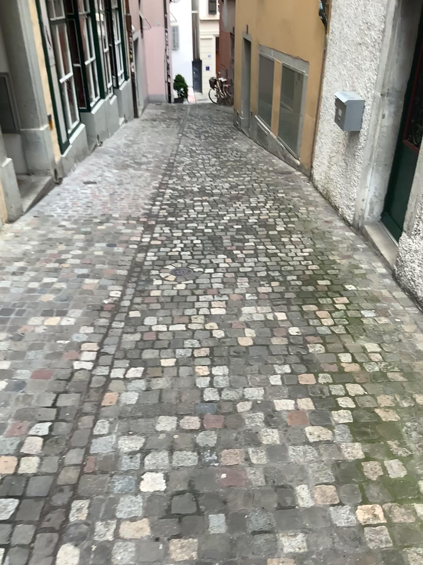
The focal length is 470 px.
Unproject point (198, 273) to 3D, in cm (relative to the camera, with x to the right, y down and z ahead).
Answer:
(-10, -2, 376)

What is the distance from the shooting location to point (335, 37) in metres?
4.62

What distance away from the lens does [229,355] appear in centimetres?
272

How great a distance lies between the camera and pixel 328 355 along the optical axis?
270 centimetres

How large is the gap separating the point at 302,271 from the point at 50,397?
2.18 metres

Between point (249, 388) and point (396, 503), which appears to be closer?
point (396, 503)

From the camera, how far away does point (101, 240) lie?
434cm

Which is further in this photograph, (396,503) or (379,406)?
(379,406)

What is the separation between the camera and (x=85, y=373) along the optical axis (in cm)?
256

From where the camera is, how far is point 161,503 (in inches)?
71.2

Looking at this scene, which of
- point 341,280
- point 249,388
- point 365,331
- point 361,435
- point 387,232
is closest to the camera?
point 361,435

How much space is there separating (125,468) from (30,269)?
225 cm

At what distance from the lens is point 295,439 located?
6.91 ft

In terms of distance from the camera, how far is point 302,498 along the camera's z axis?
71.3 inches

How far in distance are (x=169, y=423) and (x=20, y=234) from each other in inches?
118

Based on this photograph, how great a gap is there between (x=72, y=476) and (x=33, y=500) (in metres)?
0.17

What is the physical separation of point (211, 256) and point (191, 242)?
13.8 inches

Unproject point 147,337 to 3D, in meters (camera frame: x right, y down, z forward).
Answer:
(-0.39, 0.38, 2.90)

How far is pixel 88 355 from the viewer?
2711mm

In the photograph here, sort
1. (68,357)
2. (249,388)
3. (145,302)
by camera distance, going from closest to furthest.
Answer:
(249,388) < (68,357) < (145,302)

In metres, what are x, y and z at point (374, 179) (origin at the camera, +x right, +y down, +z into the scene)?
(1.49, -0.89, 4.28)

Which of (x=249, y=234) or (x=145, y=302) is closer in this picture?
(x=145, y=302)

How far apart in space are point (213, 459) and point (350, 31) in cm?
413
